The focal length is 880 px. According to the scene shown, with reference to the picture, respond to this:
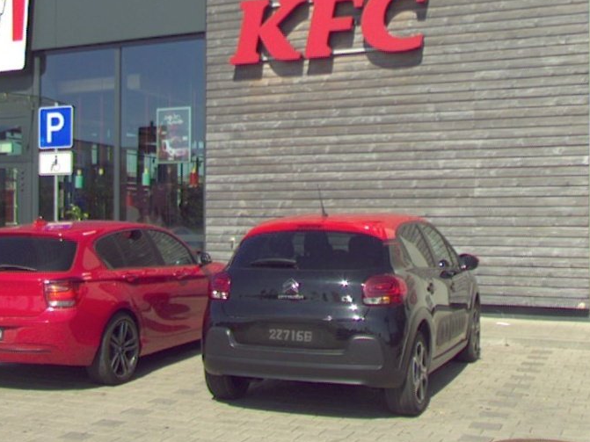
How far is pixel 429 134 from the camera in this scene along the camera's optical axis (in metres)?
12.0

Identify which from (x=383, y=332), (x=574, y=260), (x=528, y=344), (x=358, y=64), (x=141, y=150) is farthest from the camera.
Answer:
(x=141, y=150)

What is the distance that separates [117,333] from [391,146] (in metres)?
5.80

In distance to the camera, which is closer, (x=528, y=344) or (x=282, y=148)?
(x=528, y=344)

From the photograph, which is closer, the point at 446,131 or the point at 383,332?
the point at 383,332

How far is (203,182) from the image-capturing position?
13.4m

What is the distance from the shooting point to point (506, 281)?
11.5 metres

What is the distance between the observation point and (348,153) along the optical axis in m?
12.4

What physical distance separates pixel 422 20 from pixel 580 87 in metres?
2.23

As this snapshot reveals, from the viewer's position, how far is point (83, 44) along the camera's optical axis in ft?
46.2

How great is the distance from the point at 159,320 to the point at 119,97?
6.53 m

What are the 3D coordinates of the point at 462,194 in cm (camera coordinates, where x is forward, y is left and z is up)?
(1191, -220, 35)

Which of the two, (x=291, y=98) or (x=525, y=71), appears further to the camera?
(x=291, y=98)

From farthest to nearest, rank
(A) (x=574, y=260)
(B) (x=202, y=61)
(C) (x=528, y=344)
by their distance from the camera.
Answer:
(B) (x=202, y=61) → (A) (x=574, y=260) → (C) (x=528, y=344)

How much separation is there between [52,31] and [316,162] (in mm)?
5199

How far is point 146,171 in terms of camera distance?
1546 centimetres

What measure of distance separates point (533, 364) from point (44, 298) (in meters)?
4.86

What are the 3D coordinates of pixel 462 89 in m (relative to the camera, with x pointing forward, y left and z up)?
(11.89, -2.20, 1.71)

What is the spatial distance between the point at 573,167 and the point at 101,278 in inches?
261

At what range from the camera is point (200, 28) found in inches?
522

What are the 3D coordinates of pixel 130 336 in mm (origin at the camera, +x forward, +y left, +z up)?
(7718, 1471, -1001)

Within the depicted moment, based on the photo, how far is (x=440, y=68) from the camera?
39.2ft

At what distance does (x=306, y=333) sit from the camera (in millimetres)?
6503
